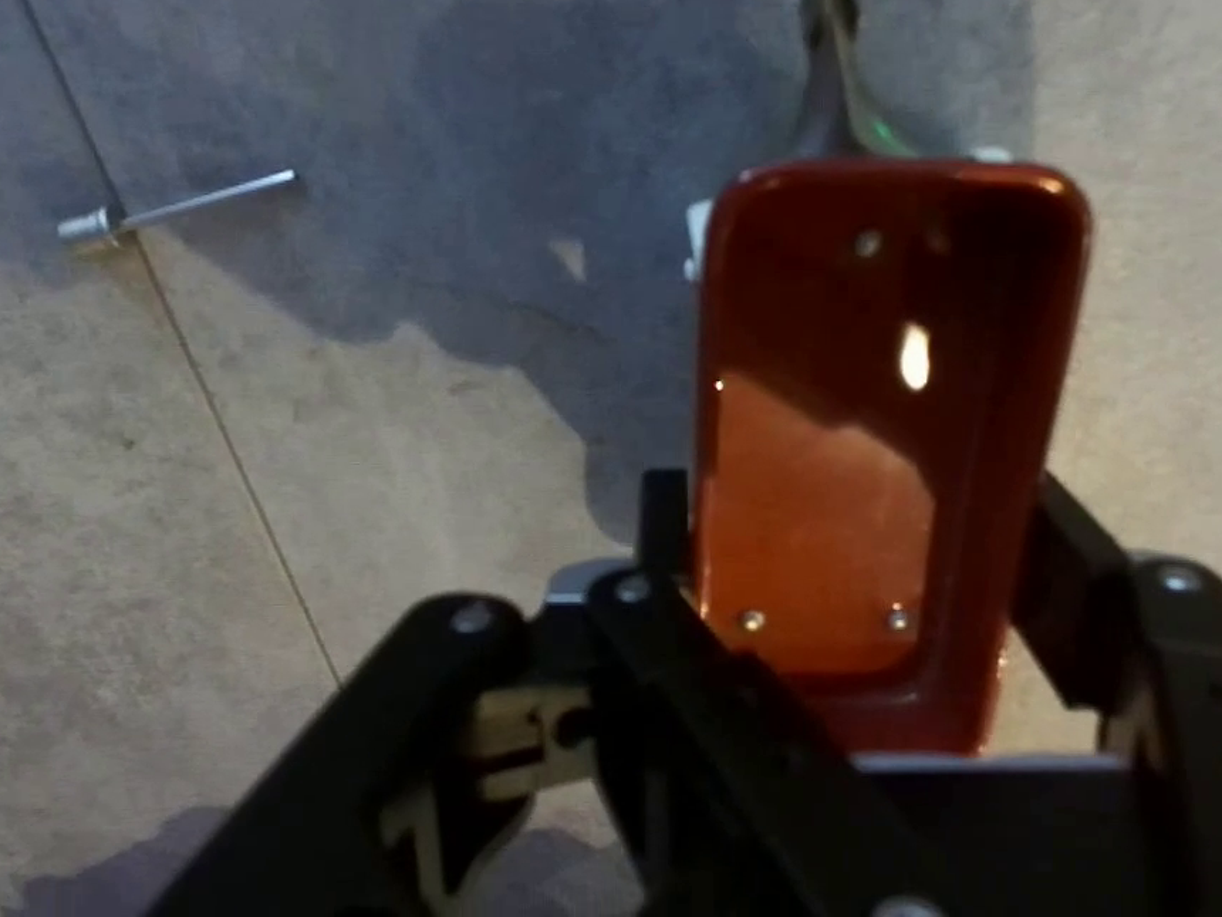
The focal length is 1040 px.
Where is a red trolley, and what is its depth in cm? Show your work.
Pixel: (884, 464)
Endpoints: (695, 437), (1045, 467)
Apparent size = √((1045 − 695)² + (467 − 437)²) = 351 px
Actual size ≈ 5.1 cm
Distance = focal length × actual size / apparent size = 1040 × 5.1 / 351 = 15.1 cm
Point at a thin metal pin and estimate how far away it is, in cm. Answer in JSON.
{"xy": [209, 198], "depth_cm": 16.8}
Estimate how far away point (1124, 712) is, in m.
0.109
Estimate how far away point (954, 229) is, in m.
0.144
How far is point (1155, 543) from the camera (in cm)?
20.0
